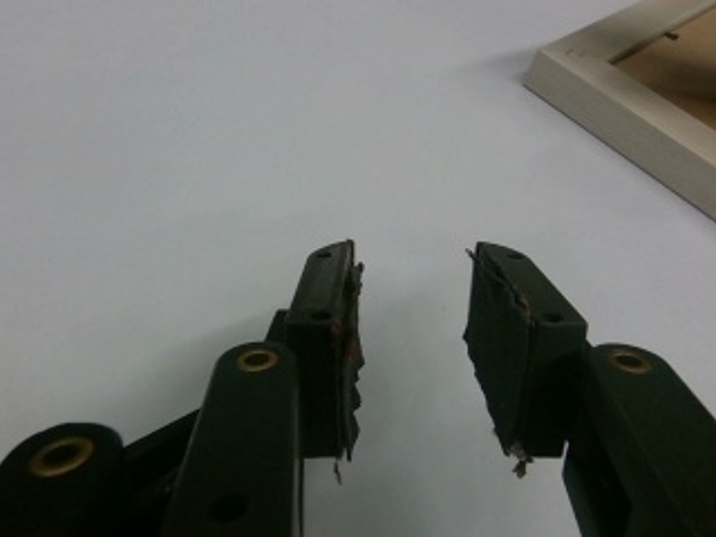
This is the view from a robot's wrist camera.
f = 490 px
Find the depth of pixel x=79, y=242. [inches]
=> 6.2 inches.
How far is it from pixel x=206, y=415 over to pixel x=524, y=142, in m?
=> 0.191 meters.
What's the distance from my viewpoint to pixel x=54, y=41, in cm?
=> 21.2 centimeters.
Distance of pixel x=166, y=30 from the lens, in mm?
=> 226 millimeters.
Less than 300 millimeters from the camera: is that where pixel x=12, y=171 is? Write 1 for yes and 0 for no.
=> 1
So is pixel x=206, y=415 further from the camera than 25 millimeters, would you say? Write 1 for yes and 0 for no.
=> 1
